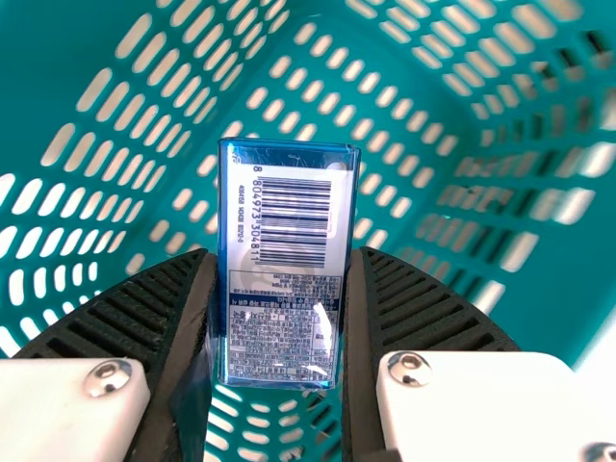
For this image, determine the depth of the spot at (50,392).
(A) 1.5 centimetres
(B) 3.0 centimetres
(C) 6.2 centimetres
(C)
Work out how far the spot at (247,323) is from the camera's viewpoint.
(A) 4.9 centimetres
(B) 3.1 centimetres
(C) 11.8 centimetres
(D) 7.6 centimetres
(C)
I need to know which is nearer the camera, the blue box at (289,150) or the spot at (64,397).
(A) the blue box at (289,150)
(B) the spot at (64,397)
(B)
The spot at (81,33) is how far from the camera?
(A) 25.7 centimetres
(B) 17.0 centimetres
(B)
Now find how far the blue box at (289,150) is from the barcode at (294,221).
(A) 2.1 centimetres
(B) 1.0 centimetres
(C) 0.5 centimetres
(A)
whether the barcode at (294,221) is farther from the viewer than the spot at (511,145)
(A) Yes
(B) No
(B)
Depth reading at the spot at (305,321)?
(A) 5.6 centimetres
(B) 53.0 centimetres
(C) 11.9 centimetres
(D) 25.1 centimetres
(C)
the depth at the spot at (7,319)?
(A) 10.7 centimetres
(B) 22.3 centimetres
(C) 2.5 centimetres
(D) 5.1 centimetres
(B)
